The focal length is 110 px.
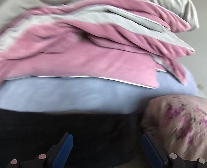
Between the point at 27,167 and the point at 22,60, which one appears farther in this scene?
the point at 22,60

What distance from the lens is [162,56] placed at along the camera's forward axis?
0.975 feet

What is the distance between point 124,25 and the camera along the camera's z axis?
9.15 inches

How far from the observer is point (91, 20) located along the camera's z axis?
0.220 meters

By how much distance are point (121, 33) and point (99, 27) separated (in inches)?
2.08

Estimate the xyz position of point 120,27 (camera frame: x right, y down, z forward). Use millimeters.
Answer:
(37, -134, 234)

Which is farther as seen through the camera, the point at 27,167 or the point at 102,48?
the point at 102,48

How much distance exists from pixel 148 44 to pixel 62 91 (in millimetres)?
278

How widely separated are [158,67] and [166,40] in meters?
0.088

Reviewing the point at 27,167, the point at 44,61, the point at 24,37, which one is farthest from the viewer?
the point at 44,61

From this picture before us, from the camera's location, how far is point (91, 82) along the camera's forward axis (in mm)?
305

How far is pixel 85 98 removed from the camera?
0.314m

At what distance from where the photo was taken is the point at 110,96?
0.997ft

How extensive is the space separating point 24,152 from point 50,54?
26.4cm

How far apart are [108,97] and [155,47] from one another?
0.631 ft

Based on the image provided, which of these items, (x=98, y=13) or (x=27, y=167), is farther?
(x=98, y=13)

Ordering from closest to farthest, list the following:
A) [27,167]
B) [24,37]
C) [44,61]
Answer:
[27,167]
[24,37]
[44,61]

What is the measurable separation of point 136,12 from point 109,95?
0.238m

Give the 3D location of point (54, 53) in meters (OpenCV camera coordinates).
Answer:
(-0.129, -0.085, 0.267)

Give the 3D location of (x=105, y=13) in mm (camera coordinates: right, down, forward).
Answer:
(3, -165, 218)

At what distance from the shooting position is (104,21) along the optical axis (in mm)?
223

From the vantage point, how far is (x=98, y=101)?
12.19 inches

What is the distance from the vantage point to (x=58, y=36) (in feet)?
0.769
